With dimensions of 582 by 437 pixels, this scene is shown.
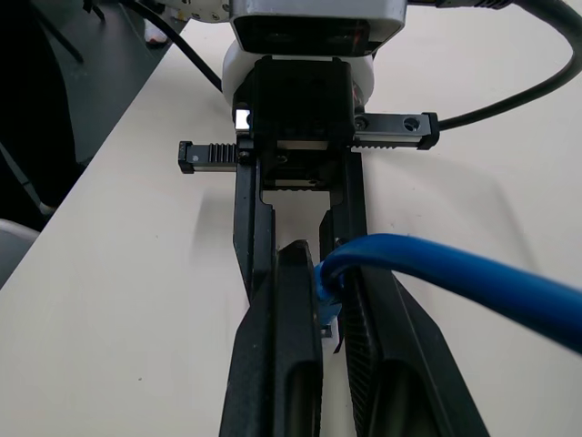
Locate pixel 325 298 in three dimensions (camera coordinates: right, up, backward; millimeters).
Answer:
(9, -18, -83)

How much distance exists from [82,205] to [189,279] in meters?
0.08

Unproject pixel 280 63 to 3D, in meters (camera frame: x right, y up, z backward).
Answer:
(-0.002, 0.053, -0.122)

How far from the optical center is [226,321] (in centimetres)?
15.5

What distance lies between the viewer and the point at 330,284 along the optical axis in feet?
0.26

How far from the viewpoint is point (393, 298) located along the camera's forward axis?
2.74 inches

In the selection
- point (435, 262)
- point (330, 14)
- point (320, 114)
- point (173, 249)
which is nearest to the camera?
point (435, 262)

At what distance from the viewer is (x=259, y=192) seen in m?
0.13

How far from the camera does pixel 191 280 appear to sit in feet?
0.55

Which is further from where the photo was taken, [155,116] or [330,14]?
[155,116]

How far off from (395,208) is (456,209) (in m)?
0.03

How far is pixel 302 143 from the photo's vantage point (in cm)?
12.2

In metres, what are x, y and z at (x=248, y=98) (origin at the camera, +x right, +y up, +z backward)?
(-0.014, 0.045, -0.134)

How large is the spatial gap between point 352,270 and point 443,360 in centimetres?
2.3

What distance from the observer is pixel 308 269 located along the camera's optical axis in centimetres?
7.6

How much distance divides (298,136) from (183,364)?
0.334 feet

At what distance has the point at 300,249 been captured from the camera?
0.08 m

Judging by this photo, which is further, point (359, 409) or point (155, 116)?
point (155, 116)

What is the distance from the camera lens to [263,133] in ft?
0.39

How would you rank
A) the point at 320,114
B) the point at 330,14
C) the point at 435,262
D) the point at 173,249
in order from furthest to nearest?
the point at 173,249
the point at 320,114
the point at 330,14
the point at 435,262

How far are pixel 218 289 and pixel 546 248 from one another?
0.550ft

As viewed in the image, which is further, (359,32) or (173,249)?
(173,249)

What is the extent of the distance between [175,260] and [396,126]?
0.12 meters
